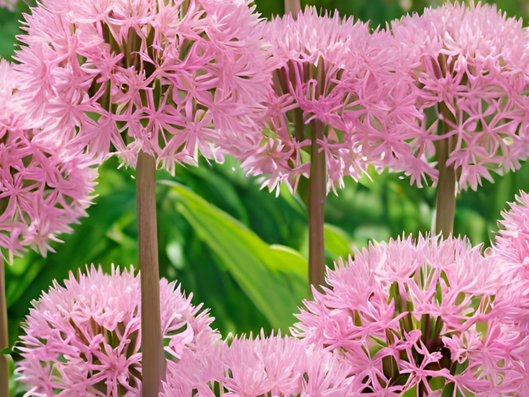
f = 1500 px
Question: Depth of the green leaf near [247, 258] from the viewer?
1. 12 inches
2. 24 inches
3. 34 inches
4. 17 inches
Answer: 3.

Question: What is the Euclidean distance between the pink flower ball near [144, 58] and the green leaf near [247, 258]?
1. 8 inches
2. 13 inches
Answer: 2.

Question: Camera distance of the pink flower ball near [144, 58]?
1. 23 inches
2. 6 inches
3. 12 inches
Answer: 1.

